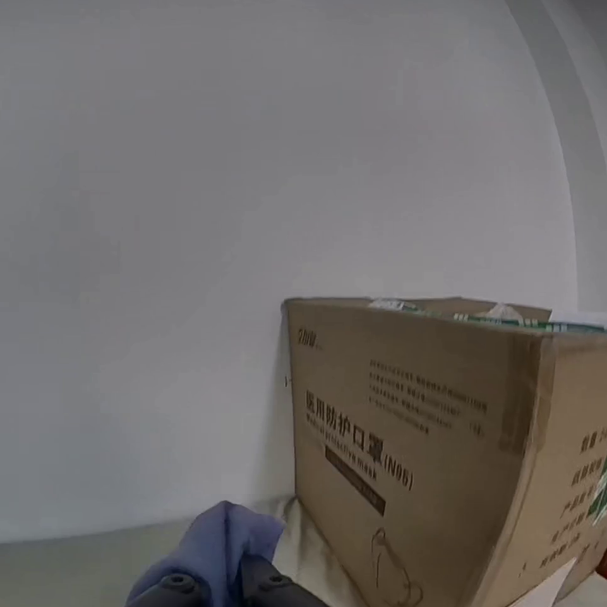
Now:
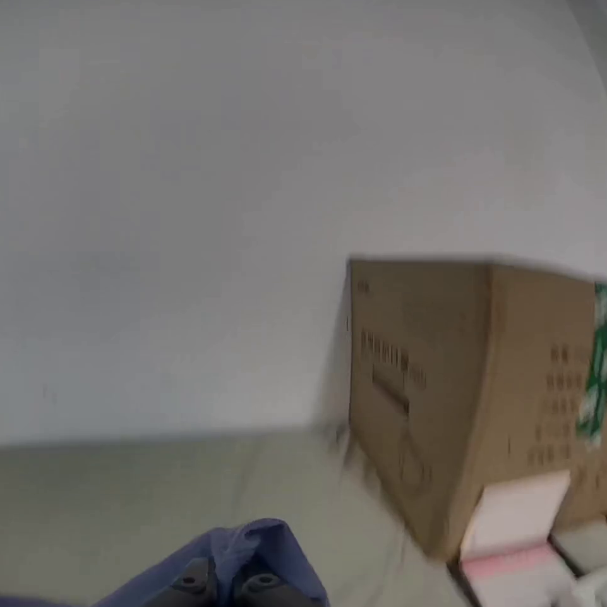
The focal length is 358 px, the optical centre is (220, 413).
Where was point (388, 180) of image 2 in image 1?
[330, 201]
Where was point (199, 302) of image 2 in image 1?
[101, 373]
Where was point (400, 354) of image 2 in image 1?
[367, 436]
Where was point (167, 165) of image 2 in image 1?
[53, 197]
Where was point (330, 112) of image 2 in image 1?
[258, 119]
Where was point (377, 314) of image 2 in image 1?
[329, 377]
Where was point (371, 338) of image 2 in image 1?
[322, 405]
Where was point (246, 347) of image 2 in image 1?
[165, 423]
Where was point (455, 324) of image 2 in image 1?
[465, 420]
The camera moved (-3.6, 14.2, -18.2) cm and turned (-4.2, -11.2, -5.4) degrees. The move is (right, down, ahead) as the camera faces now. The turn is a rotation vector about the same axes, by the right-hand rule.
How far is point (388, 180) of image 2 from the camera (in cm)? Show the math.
Same point in image 1: (330, 201)
Lens distortion: too large to triangulate
Depth ≈ 76.9 cm
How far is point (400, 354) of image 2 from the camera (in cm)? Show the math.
Same point in image 1: (367, 436)
Lens distortion: too large to triangulate
Depth ≈ 65.0 cm
